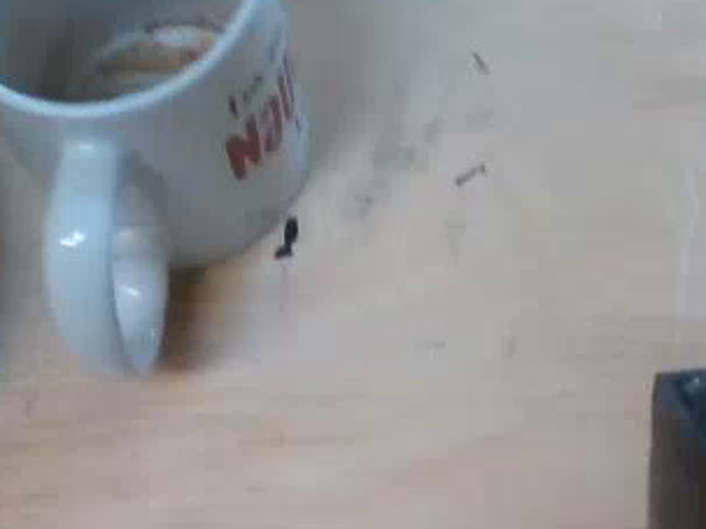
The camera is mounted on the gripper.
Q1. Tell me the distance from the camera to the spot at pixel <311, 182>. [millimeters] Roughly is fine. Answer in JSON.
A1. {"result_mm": 420}

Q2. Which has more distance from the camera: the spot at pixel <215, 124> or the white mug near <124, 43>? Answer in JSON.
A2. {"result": "white mug near <124, 43>"}

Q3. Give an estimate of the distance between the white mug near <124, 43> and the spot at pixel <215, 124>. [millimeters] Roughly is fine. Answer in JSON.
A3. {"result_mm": 80}

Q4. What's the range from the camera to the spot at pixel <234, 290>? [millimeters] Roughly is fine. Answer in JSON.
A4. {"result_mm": 408}

